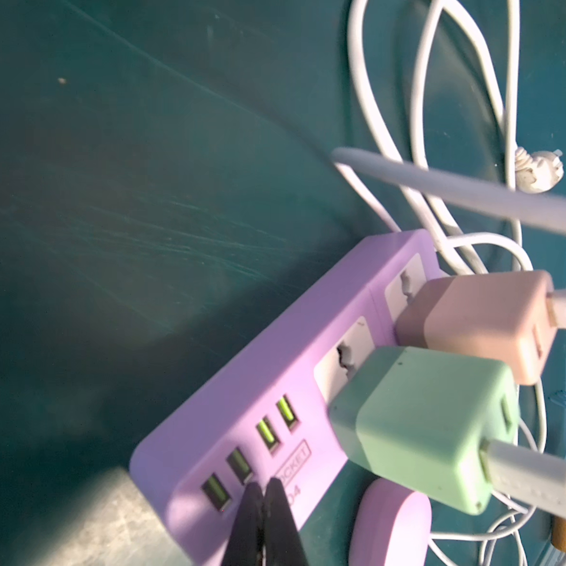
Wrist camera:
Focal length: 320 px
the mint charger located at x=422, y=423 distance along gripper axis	1 centimeter
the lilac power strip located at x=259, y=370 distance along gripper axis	3 centimeters
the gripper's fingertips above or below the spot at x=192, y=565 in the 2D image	above
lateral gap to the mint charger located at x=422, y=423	5 centimeters right
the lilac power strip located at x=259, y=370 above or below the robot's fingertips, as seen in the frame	above
